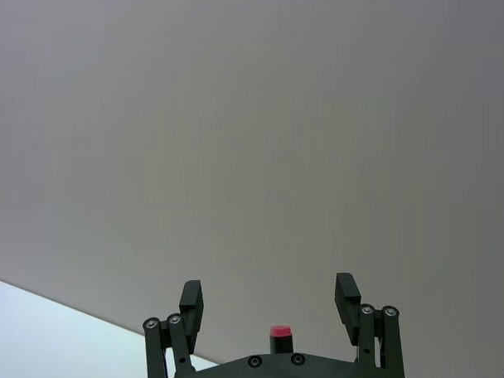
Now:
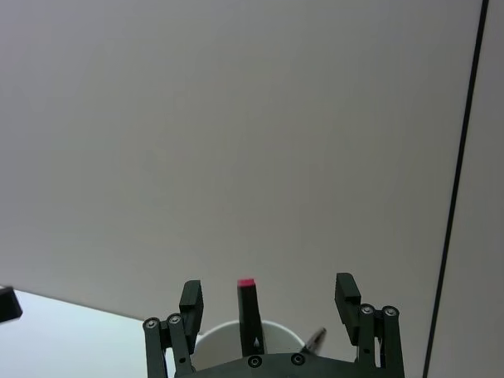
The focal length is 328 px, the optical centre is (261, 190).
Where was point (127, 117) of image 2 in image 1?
[156, 126]
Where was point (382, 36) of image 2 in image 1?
[467, 40]
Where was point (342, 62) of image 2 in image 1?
[411, 72]
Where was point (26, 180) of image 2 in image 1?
[53, 186]
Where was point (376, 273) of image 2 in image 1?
[435, 324]
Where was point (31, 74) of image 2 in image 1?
[61, 76]
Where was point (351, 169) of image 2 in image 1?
[412, 200]
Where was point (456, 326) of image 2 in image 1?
out of view
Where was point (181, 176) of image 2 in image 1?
[211, 194]
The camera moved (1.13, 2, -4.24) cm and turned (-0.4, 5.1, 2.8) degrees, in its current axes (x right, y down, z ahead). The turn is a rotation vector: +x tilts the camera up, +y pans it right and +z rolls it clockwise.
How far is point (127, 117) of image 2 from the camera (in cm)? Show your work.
Same point in image 1: (156, 126)
Lens distortion: small
With the camera's turn undone = (156, 126) rotated by (0.4, -5.1, -2.8) degrees = (119, 128)
Disparity in y = 128 - 117 = 11 px
Pixels from centre = 128 - 190 = -62 px
Depth = (focal length * move down - pixels from centre * move ahead) / disparity = (328 * 2 - (-62) * (-4.24)) / 11 = (656 - 262.88) / 11 = 393.12 / 11 = 35.7 cm
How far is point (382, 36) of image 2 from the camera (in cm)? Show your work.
Same point in image 1: (467, 40)
Lens distortion: small
With the camera's turn undone = (467, 40) rotated by (0.4, -5.1, -2.8) degrees = (422, 36)
Disparity in x = 422 - 382 = 40 px
Pixels from centre = 422 - 261 = 161 px
Depth = (focal length * move right - pixels from centre * move ahead) / disparity = (328 * 1.13 - 161 * (-4.24)) / 40 = (370.64 - (-682.64)) / 40 = 1053.28 / 40 = 26.3 cm
